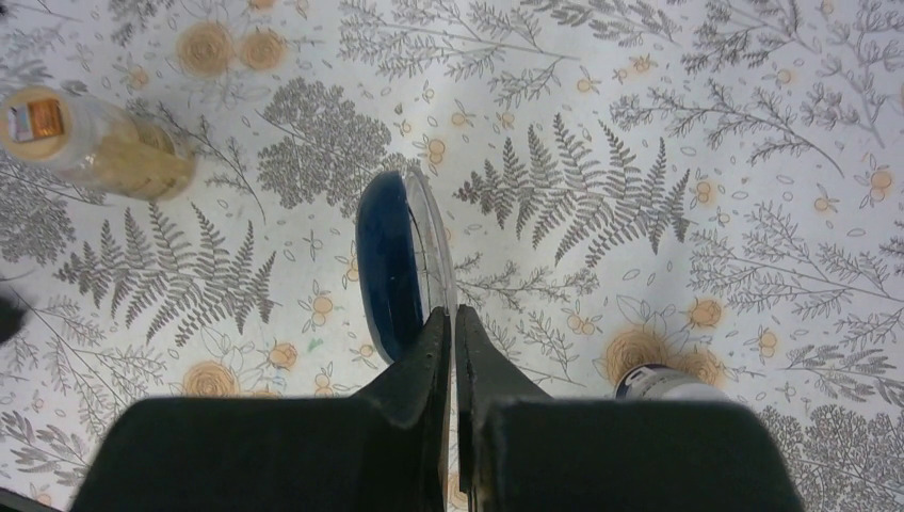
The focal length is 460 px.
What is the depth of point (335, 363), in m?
0.312
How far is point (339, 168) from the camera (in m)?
0.316
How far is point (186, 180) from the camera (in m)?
0.313
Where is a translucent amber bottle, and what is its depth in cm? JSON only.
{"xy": [70, 133], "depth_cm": 22.7}
